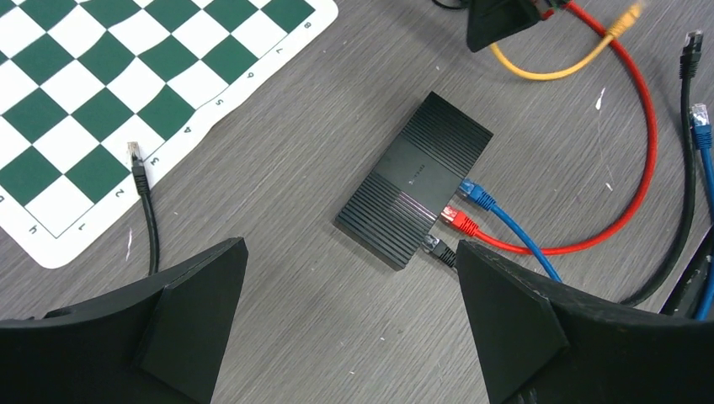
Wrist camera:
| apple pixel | No apple in this image |
| pixel of the switch | (426, 178) |
| loose black plug (x, y) | (134, 160) |
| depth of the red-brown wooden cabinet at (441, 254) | Not in view |
| red plug (x, y) | (459, 222) |
| blue plug position in the image | (479, 194) |
